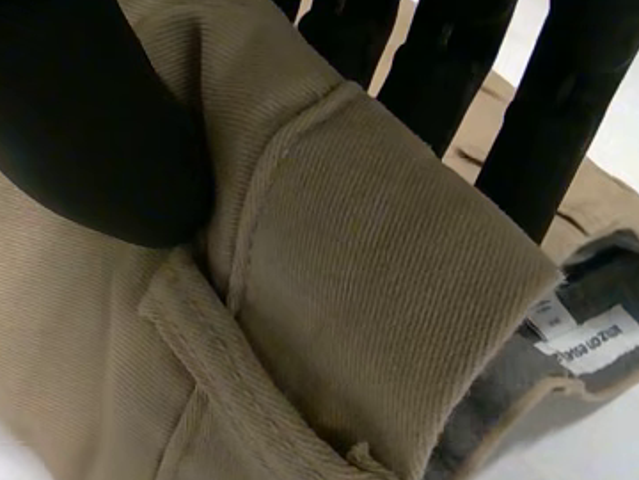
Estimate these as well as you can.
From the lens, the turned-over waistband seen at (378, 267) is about 9 centimetres away.
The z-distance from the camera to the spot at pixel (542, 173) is 13 centimetres.
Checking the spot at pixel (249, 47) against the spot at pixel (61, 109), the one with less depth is the spot at pixel (61, 109).
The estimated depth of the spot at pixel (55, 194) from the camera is 8 centimetres.
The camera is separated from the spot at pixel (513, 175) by 13 centimetres.
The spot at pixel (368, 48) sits 14 centimetres from the camera.
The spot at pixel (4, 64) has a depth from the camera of 7 centimetres.
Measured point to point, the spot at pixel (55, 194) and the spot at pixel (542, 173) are 9 centimetres apart.
